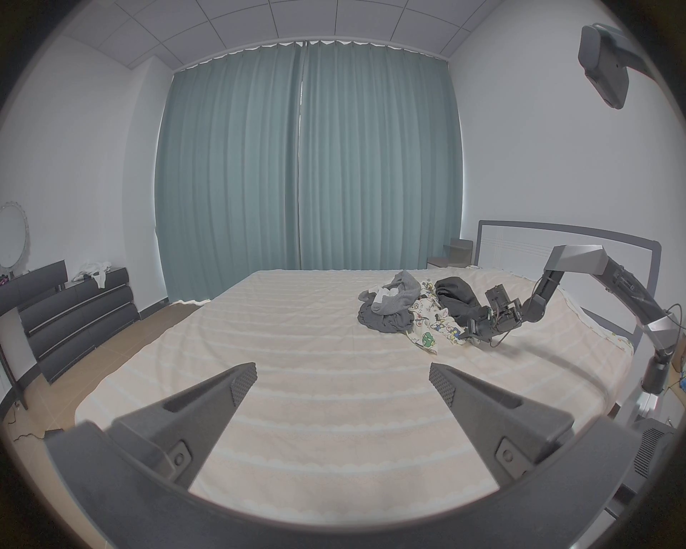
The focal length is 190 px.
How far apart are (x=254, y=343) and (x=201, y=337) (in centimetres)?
20.8

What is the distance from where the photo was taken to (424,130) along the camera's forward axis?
1.47m

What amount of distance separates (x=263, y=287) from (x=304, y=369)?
0.74 m

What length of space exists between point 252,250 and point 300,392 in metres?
1.58

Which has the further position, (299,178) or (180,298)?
(180,298)

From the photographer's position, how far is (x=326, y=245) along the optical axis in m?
1.68

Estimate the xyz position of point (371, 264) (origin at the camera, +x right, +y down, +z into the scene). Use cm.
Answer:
(27.4, -9.2, 176.3)

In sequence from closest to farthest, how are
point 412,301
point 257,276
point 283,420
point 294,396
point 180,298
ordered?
point 283,420, point 294,396, point 412,301, point 257,276, point 180,298

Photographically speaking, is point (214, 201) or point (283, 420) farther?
point (214, 201)

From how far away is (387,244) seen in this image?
5.687ft

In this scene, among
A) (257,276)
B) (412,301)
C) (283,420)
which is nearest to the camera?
(283,420)

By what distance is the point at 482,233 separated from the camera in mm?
1409

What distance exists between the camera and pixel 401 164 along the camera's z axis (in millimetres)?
1540

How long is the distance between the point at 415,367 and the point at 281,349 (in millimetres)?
376

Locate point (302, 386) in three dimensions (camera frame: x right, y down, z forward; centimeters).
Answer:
(-9.0, 25.5, 37.4)

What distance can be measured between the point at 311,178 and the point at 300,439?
171.4cm

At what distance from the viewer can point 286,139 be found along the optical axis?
4.612 feet

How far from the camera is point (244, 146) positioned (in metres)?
1.39

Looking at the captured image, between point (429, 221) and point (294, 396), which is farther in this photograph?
point (429, 221)

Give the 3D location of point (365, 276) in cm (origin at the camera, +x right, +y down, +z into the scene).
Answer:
(16.0, 1.3, 130.8)

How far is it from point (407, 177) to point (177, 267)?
8.487 feet

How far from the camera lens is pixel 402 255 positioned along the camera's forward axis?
5.819ft

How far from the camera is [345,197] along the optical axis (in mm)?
1589
